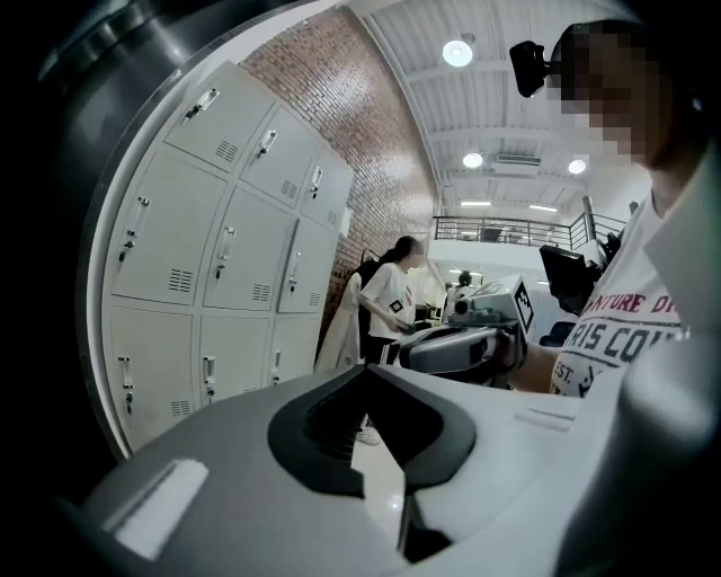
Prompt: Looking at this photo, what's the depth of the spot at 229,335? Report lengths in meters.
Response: 0.511 meters

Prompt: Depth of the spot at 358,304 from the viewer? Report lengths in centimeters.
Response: 142.2 centimeters

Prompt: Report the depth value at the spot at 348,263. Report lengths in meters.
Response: 1.758 meters

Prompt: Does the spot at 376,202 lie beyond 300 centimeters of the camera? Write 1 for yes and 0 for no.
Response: 0

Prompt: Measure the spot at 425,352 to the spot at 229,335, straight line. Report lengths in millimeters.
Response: 660 millimeters

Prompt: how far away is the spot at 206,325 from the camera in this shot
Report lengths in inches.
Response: 17.4 inches

